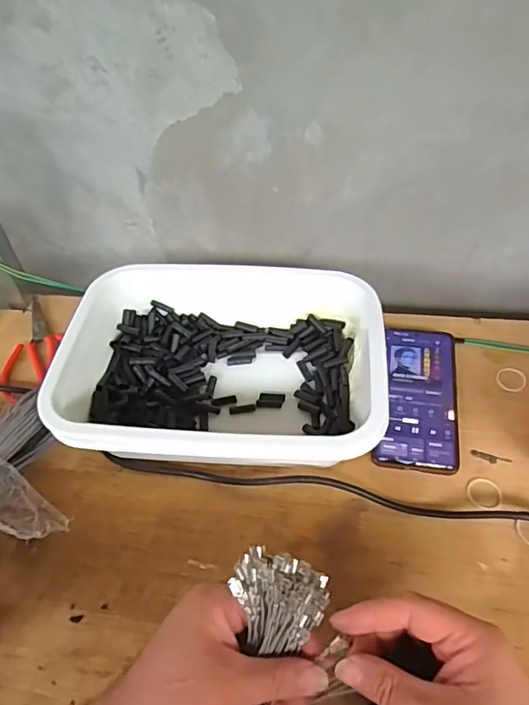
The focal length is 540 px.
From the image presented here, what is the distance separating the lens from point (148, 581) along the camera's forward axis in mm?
447

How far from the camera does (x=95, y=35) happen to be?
1.671 ft

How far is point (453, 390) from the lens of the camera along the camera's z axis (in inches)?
21.15

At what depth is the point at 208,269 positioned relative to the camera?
0.59 meters

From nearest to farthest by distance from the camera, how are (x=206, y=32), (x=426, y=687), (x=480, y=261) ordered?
(x=426, y=687)
(x=206, y=32)
(x=480, y=261)

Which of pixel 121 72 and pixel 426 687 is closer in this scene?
pixel 426 687

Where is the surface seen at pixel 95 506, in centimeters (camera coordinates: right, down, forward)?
(-15.4, 14.0, 49.4)

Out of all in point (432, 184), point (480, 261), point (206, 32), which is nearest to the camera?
point (206, 32)

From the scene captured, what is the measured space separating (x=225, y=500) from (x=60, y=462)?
16.8cm

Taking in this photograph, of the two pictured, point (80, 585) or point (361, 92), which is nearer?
point (80, 585)

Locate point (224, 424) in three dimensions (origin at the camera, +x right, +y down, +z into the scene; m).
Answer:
(-0.038, 0.069, 0.518)

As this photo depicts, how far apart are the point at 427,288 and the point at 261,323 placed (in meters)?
0.22

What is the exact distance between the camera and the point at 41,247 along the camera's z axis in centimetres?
71.3

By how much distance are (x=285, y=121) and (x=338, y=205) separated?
0.356 feet

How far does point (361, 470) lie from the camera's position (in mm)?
498

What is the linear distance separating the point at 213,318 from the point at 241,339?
4.1 cm

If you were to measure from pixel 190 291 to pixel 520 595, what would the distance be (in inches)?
16.33

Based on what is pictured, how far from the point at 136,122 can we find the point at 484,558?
20.83 inches

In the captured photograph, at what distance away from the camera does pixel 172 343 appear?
0.58 meters

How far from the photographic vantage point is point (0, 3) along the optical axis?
50.0cm

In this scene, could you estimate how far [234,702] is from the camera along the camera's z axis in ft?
1.06

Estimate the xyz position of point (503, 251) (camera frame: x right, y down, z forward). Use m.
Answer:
(0.272, -0.114, 0.616)

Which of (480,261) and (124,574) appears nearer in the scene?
(124,574)
